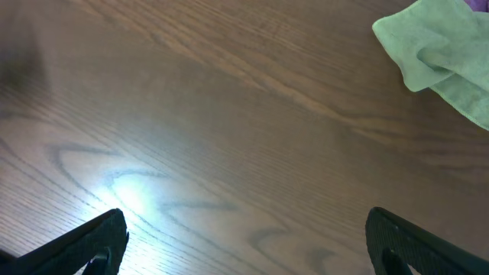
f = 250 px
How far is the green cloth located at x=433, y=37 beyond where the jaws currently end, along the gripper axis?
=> Roughly 31.7 cm ahead of the tips.
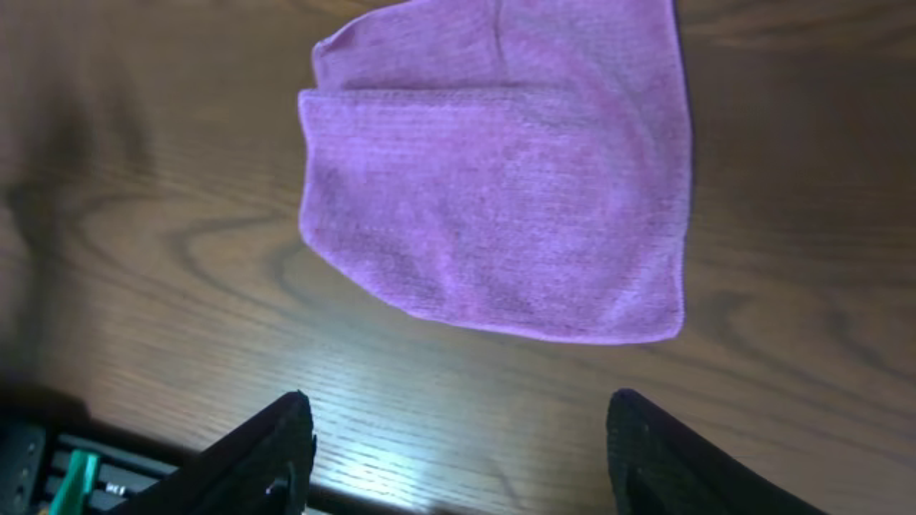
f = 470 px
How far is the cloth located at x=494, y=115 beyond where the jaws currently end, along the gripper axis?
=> Roughly 29.0 cm ahead of the tips.
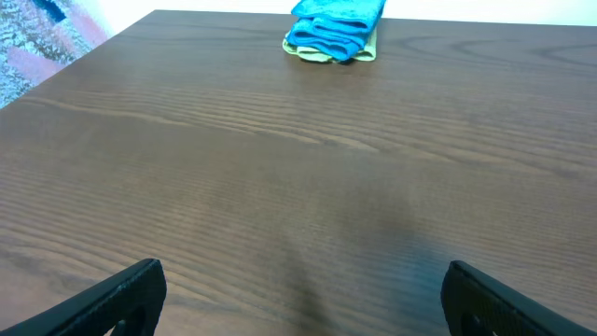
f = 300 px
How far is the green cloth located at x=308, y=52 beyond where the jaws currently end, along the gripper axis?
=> Roughly 39.5 cm ahead of the tips.
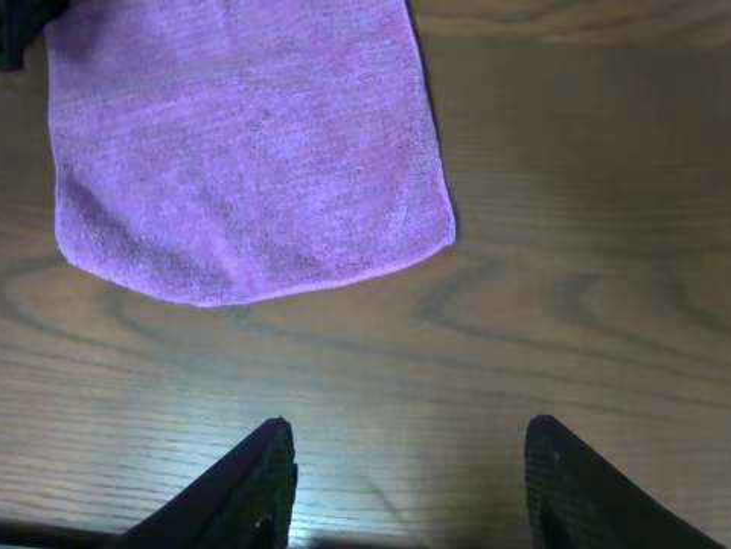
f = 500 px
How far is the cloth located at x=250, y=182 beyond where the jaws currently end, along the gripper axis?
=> Roughly 29.3 cm ahead of the tips.
